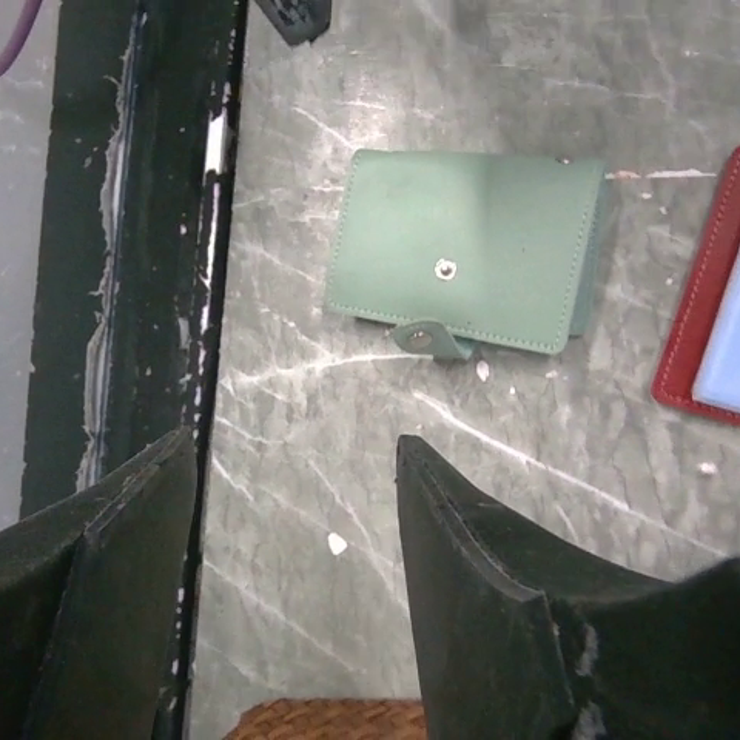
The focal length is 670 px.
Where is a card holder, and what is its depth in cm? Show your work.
Position in the image: (461, 265)
Endpoints: (333, 247), (594, 264)
Size in pixels = √((594 − 333)² + (264 − 247)²) = 262 px
True size ≈ 11.0 cm
Depth = focal length × true size / size in pixels = 670 × 11.0 / 262 = 28.1 cm
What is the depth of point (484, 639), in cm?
6.8
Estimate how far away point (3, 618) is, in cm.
6.0
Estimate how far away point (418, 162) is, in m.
0.288
